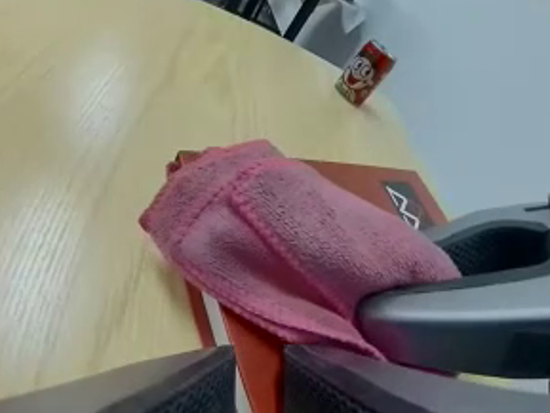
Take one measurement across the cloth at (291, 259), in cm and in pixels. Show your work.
True size ≈ 6.2 cm
Edges: (255, 322), (335, 186)
Apparent size = √((335 - 255)² + (322 - 186)²) = 158 px
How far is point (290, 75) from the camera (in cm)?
35.8
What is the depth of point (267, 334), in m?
0.112
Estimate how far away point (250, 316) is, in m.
0.108
